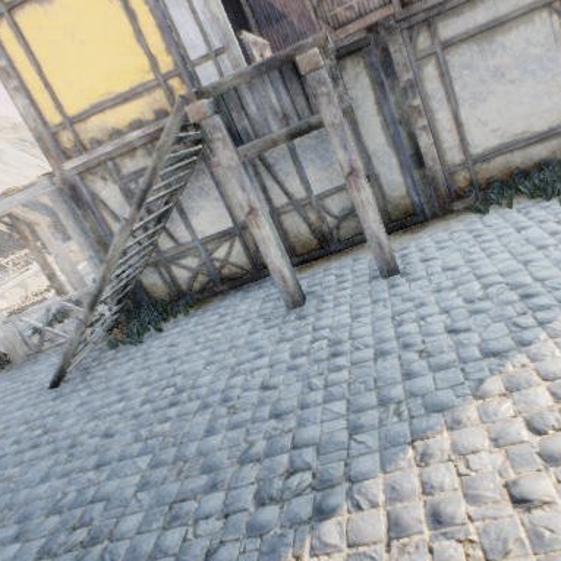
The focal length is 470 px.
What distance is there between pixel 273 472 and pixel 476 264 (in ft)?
11.2

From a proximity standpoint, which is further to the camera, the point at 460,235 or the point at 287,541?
the point at 460,235

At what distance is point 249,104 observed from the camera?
571 cm

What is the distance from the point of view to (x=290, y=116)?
568cm

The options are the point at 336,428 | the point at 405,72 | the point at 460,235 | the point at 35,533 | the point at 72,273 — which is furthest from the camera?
the point at 72,273

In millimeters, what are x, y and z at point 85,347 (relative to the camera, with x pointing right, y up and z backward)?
(-3281, -1151, -8316)

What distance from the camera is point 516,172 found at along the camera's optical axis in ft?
23.4

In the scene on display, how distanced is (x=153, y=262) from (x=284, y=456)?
5715 millimetres

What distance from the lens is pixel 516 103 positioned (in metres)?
6.81

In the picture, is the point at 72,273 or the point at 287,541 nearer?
the point at 287,541

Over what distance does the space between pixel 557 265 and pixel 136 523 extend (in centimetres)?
458

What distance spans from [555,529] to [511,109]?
6.34 m

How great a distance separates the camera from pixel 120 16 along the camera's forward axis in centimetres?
729

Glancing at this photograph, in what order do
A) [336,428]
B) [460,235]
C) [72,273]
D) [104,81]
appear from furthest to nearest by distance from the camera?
[72,273] > [104,81] > [460,235] > [336,428]

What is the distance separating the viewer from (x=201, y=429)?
4.71 meters

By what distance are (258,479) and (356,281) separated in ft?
11.3

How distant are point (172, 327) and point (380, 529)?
19.4ft

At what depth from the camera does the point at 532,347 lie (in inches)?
144

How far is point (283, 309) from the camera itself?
6.72 metres

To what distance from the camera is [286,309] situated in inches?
263

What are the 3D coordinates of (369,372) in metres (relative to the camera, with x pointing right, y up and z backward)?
(0.85, -0.87, -4.34)

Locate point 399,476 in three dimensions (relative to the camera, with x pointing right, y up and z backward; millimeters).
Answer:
(804, -1315, -3082)
